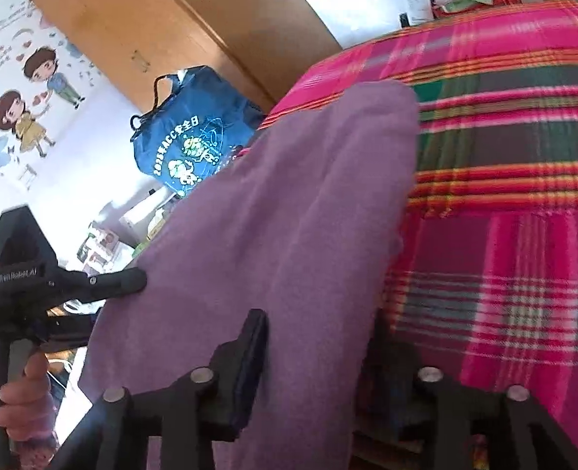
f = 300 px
i need the depth for point (178, 407)
(in centimeters) Round it. Format: JSON
Answer:
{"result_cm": 7}
i need the depth for point (509, 380)
(in centimeters) Round it. Format: JSON
Answer:
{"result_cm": 7}
i need the depth for point (224, 280)
(in centimeters) Round it. Format: JSON
Answer:
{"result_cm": 14}
